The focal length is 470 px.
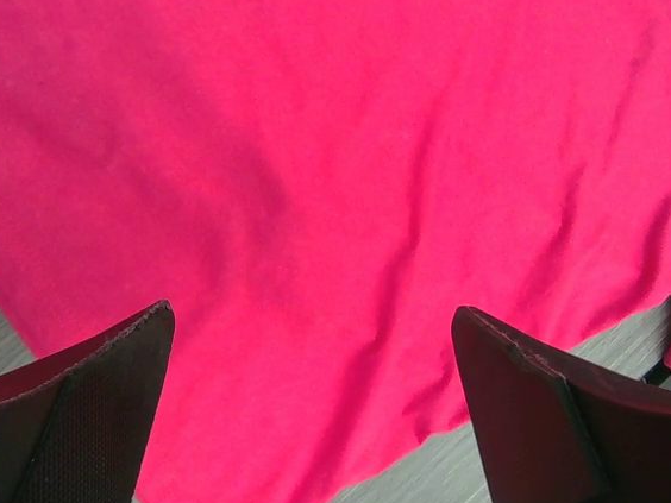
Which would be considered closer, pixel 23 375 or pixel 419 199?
pixel 23 375

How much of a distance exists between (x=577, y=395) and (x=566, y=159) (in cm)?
24.2

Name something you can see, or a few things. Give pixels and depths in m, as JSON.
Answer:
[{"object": "cloth", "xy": [326, 145], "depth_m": 0.239}]

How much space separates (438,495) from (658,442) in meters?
0.292

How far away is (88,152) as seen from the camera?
0.677ft

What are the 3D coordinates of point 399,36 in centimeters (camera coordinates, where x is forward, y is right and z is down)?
(23.9, 3.3, -11.0)

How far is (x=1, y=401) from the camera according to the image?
0.234 ft

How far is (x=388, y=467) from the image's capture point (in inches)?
11.72

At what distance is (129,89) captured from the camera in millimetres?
206

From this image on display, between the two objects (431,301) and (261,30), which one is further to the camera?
(431,301)

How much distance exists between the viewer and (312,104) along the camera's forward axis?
9.17 inches

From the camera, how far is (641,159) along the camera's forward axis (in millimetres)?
303

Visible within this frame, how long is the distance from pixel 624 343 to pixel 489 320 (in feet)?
0.896

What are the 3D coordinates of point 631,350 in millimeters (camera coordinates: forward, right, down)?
(342, 217, 72)

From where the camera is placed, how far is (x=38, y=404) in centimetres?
7.5

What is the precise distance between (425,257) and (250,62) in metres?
0.139

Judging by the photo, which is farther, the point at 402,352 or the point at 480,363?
the point at 402,352

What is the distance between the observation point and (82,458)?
8.9 centimetres
